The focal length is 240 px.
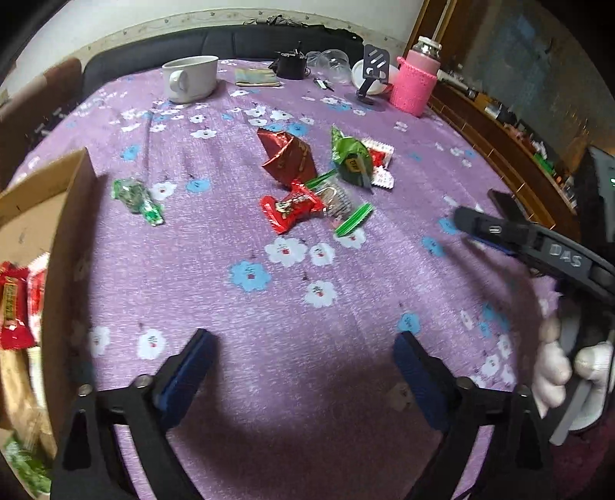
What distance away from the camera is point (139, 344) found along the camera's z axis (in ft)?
0.337

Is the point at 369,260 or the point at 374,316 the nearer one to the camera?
the point at 374,316

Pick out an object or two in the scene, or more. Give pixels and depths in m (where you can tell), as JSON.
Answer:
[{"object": "cardboard box", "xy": [65, 246]}, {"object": "white mug", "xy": [190, 79], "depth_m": 0.217}, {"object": "small green packet", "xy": [137, 200], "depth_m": 0.140}, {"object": "pink-sleeved bottle", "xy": [417, 83], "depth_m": 0.316}]

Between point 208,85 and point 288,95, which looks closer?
point 208,85

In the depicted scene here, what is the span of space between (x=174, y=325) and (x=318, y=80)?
1.623 ft

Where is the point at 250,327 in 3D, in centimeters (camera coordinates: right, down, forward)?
(-2.9, 3.4, 12.4)

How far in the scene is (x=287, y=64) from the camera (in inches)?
13.55

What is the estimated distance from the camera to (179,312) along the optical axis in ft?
0.389

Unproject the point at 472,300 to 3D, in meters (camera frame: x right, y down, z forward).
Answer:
(0.146, 0.031, 0.165)

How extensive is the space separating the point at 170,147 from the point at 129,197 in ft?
0.273

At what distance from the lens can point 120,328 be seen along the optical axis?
0.104 metres

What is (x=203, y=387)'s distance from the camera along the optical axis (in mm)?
101

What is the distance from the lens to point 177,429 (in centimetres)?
8.5

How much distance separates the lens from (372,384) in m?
0.118

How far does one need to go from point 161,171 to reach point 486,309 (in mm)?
317

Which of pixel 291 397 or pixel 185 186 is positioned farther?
pixel 185 186

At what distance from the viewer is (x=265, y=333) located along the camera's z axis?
12.4cm

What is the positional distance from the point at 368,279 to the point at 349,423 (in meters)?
0.093
